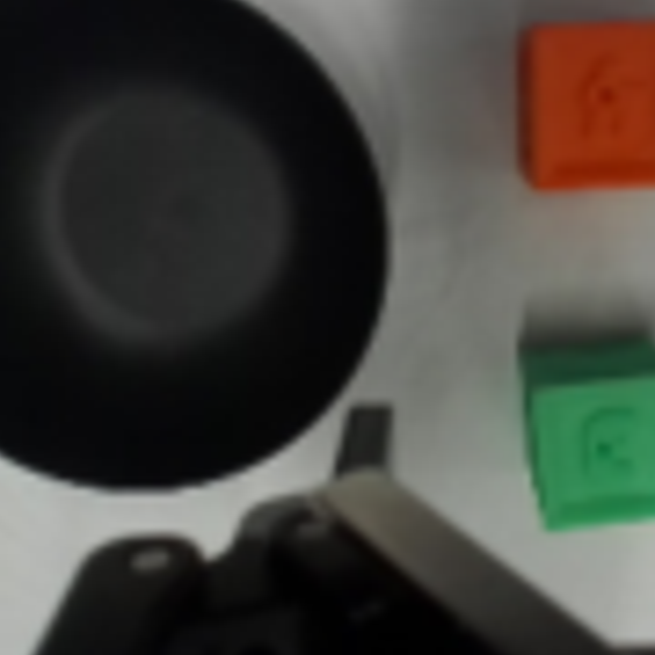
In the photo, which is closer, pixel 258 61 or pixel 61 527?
pixel 258 61

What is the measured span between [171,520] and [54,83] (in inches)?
7.35

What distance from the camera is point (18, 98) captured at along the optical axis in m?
0.343

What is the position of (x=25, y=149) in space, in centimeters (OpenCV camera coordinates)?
(-11.4, -6.9, 35.6)

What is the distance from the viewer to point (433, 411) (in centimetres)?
37.2

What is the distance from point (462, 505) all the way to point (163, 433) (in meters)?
0.130

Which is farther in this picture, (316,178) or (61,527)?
(61,527)

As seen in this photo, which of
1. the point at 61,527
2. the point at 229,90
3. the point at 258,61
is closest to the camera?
the point at 258,61

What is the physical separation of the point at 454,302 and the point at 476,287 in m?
0.011

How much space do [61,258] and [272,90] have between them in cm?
11.2

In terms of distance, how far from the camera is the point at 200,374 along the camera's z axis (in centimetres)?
36.7

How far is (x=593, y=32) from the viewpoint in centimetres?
28.0

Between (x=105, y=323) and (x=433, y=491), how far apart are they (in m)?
0.153

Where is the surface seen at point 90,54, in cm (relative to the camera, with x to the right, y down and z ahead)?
(-8.5, -10.1, 33.8)

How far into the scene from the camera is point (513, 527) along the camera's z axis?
38.2 centimetres

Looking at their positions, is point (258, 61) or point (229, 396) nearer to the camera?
point (258, 61)

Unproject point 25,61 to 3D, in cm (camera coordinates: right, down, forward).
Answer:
(-10.6, -9.6, 33.2)

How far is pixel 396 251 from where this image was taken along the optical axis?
357 millimetres

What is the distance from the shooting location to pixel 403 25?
33.4 cm

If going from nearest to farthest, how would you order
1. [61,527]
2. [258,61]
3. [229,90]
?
1. [258,61]
2. [229,90]
3. [61,527]

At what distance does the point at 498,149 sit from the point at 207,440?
0.158 meters

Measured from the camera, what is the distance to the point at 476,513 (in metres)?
0.382

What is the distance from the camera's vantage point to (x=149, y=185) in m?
0.362
